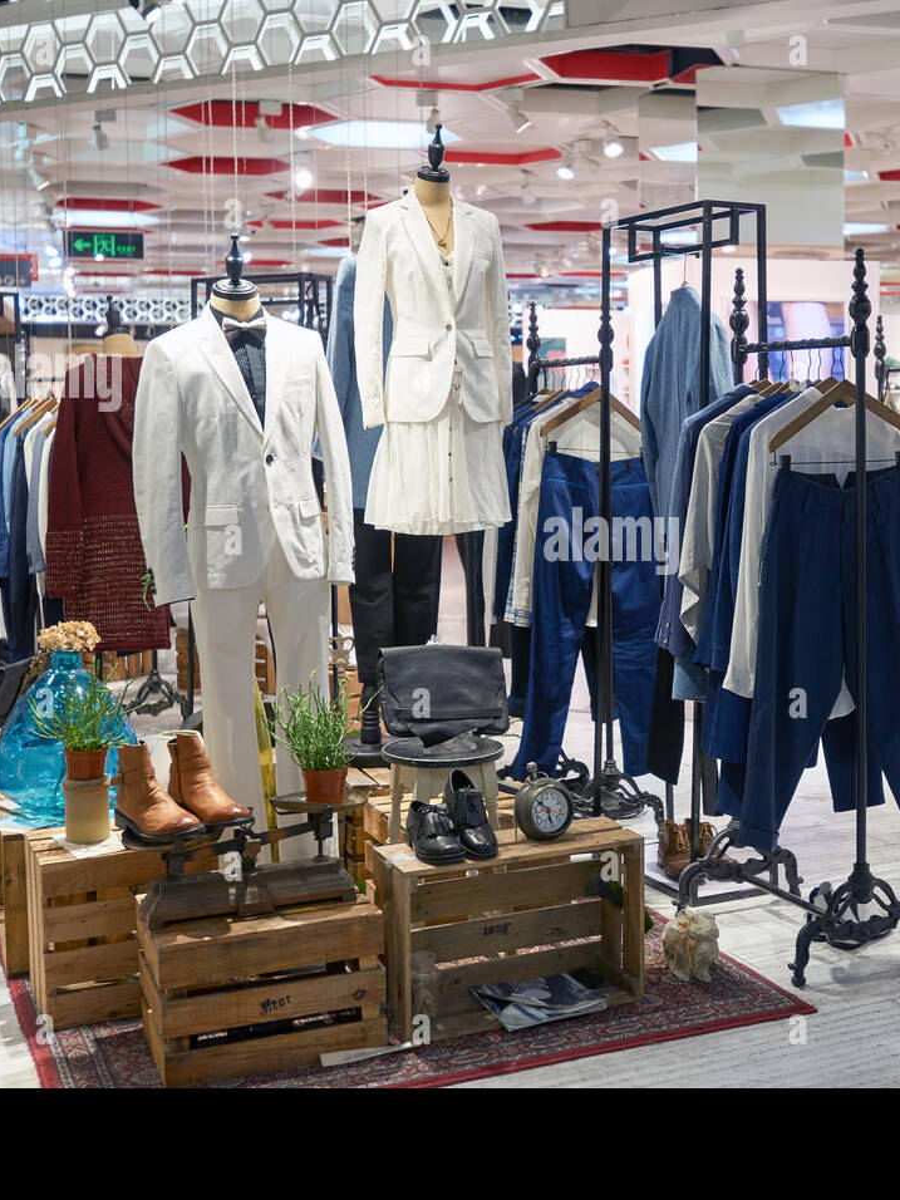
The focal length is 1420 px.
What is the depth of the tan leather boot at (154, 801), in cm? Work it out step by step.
Opposite edges: (119, 747), (181, 834)
Real span across the line of sight: about 24.8 cm
Apparent span = sqrt((181 - 119)^2 + (834 - 747)^2) = 107 px
Distance = focal length * real span / apparent span = 1420 * 24.8 / 107 = 329.1 cm
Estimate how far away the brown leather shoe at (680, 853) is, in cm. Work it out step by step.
Opposite edges: (672, 819), (672, 879)
Real span across the line of sight: about 19.5 cm
Apparent span = 879 - 819 = 60 px
Distance = focal length * real span / apparent span = 1420 * 19.5 / 60 = 461.5 cm
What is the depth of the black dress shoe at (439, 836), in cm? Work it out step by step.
Opposite edges: (436, 804), (436, 865)
Real span across the line of sight: about 14.8 cm
Apparent span = 865 - 804 = 61 px
Distance = focal length * real span / apparent span = 1420 * 14.8 / 61 = 344.5 cm
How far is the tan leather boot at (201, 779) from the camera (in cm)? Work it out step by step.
Opposite edges: (178, 731), (240, 822)
Real span across the line of sight: about 26.3 cm
Apparent span = sqrt((240 - 178)^2 + (822 - 731)^2) = 110 px
Distance = focal length * real span / apparent span = 1420 * 26.3 / 110 = 339.5 cm
